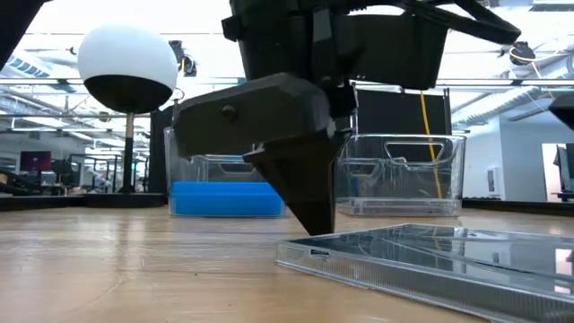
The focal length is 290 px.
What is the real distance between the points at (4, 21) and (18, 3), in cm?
2.6
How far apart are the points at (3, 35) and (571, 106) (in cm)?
54.5
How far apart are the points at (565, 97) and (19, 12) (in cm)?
52.4
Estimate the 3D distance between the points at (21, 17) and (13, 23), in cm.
1.1
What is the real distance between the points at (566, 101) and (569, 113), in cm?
2.0
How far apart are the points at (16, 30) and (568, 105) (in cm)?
53.4
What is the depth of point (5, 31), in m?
0.325
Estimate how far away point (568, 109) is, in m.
0.218
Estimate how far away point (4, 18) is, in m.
0.316
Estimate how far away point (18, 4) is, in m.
0.314
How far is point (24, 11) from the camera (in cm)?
32.1
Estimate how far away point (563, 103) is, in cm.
21.7
